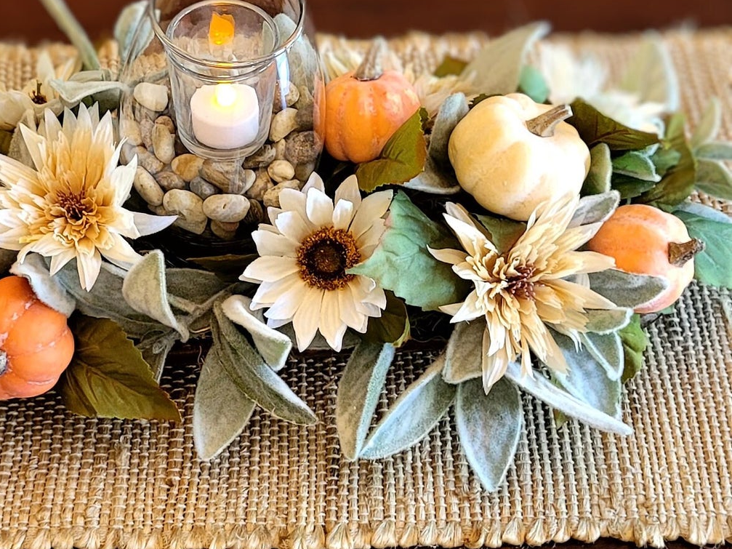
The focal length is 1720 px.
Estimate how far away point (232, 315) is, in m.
0.92
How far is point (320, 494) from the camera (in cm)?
95.3
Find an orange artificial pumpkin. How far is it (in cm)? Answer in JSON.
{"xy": [9, 341], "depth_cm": 90.1}
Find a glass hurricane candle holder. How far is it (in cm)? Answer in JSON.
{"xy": [222, 91], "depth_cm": 90.4}
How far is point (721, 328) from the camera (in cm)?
102.5
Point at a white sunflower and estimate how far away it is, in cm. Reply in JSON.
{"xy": [525, 285], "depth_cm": 91.0}
